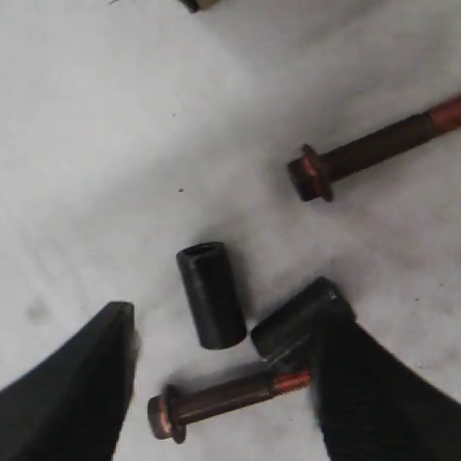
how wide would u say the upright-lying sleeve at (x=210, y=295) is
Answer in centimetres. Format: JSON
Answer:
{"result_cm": 2}
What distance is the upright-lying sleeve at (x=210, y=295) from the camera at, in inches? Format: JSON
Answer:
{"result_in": 6}
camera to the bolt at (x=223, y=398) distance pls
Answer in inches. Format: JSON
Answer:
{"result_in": 7}
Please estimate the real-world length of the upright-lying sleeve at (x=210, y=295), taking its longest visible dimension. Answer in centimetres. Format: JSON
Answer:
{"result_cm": 4}
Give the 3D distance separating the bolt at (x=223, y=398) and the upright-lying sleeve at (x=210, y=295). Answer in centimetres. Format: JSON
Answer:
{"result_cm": 4}
